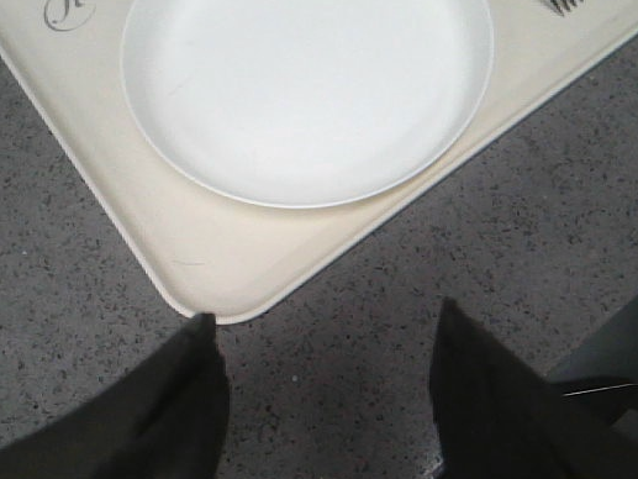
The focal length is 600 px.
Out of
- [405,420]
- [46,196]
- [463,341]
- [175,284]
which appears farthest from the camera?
[46,196]

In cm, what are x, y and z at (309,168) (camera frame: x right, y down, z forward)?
(-0.5, -3.5, 29.3)

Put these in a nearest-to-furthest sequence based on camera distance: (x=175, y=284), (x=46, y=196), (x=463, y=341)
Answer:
(x=463, y=341) → (x=175, y=284) → (x=46, y=196)

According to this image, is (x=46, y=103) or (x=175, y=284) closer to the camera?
(x=175, y=284)

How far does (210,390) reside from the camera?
107 mm

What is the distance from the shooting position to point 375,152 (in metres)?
0.294

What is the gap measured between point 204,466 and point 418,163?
203 mm

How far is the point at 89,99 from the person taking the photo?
0.318 m

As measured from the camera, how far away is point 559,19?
0.314 m

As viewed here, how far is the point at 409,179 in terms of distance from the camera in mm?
285

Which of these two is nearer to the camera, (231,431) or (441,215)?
(231,431)

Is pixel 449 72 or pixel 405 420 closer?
pixel 405 420

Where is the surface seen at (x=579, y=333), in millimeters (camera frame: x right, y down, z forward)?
(112, 41, 261)

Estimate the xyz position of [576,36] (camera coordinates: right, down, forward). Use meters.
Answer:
(0.134, -0.105, 0.309)

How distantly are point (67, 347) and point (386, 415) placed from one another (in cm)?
14.4

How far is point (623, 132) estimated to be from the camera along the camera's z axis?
291 mm

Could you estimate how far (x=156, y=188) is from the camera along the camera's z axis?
0.297 m

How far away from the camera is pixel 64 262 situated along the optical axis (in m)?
0.290

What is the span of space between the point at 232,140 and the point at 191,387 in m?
0.217

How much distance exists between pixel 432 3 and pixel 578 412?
0.279m

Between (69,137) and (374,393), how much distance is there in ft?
0.637

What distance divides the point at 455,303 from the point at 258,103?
14.1 cm

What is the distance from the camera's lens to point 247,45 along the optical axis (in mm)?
321
